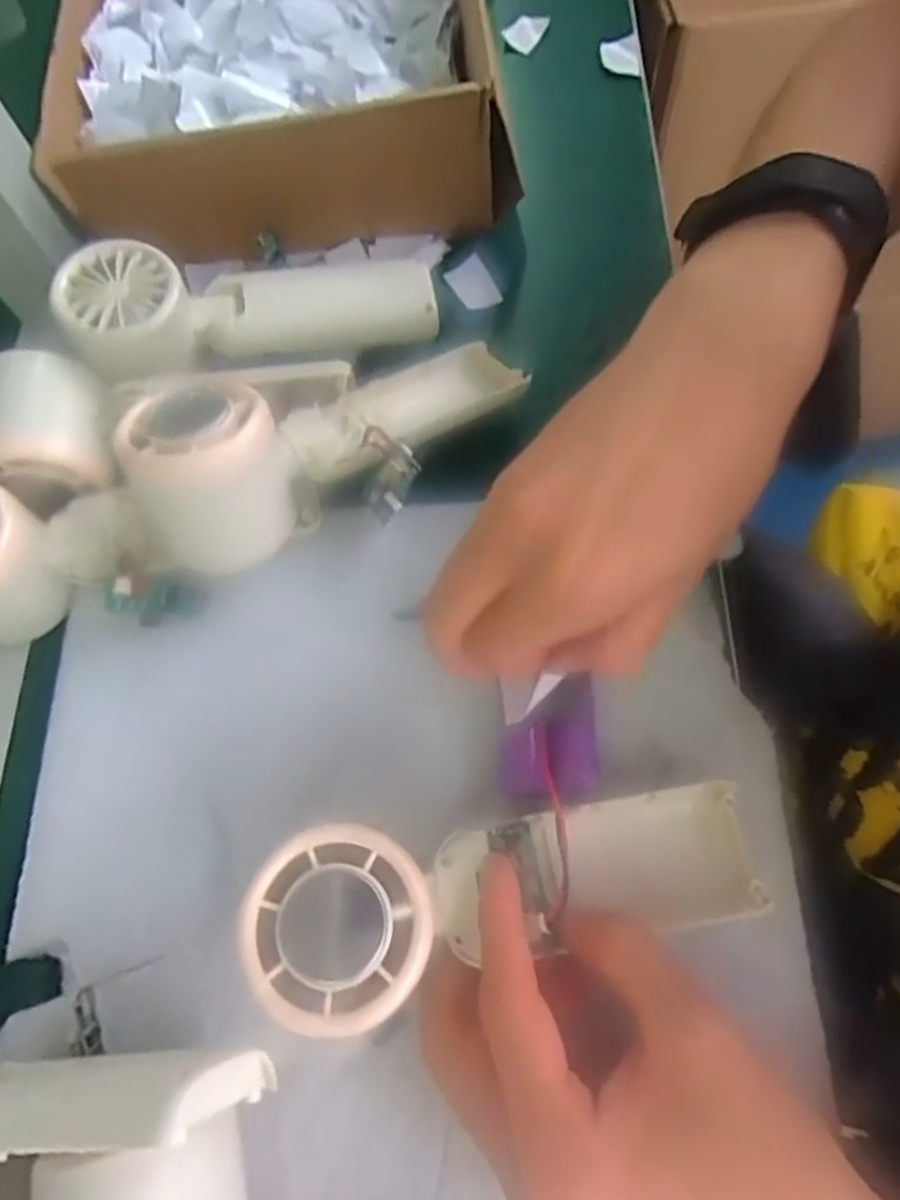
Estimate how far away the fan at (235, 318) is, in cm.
31.7
